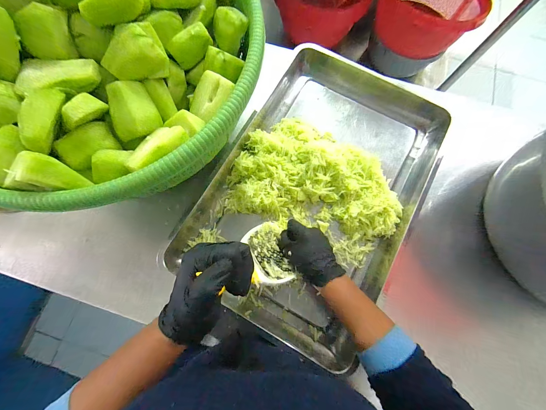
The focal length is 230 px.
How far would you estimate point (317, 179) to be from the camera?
473 mm

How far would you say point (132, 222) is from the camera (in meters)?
0.475

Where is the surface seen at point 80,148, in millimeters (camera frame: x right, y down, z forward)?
(-243, -71, 296)

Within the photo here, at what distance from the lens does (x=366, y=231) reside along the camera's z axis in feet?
1.543

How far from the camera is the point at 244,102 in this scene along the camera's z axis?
0.992 feet

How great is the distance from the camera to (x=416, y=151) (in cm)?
53.3

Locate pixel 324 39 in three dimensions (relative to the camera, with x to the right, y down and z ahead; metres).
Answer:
(0.306, -0.988, 1.395)

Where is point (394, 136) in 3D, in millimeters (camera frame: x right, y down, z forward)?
(285, -159, 546)

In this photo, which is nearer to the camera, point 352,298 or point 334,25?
point 352,298

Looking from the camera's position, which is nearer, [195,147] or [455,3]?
[195,147]

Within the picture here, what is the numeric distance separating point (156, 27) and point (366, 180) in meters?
0.434

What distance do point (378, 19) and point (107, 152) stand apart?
1.629m

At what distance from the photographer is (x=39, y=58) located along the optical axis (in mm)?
299

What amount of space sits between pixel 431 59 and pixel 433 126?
118.7 cm

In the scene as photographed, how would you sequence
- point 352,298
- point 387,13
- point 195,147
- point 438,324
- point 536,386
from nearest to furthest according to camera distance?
1. point 195,147
2. point 352,298
3. point 536,386
4. point 438,324
5. point 387,13

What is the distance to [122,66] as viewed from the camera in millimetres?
293

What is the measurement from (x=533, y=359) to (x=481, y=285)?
5.48 inches

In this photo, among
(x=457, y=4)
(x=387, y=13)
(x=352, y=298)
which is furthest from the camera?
(x=457, y=4)

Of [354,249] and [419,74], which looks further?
[419,74]

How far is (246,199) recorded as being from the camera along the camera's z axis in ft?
1.499

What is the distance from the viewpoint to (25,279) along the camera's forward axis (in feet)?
1.508

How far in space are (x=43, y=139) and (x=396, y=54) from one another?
1687 millimetres

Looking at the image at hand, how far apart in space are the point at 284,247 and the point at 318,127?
11.71 inches
